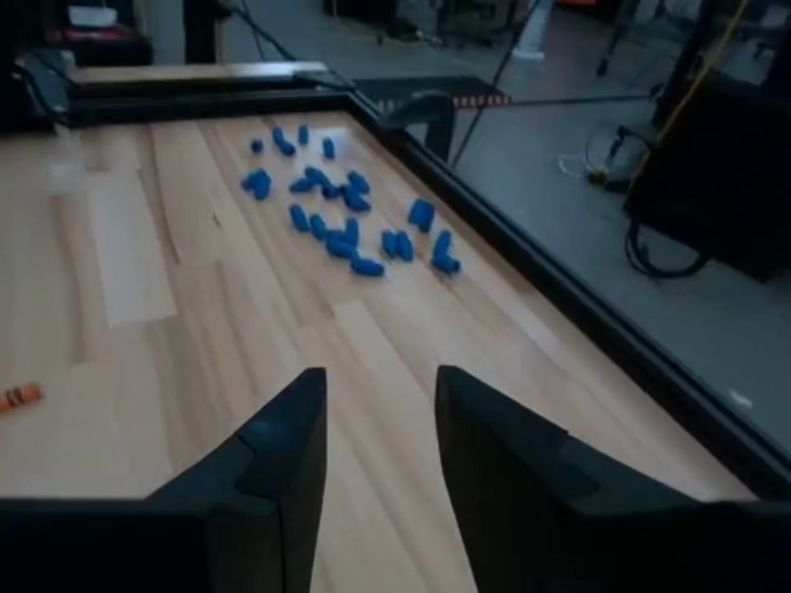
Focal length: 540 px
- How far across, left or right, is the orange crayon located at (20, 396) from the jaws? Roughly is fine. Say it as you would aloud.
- Left: seventeen centimetres
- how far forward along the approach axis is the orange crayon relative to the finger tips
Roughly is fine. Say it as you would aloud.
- Fourteen centimetres
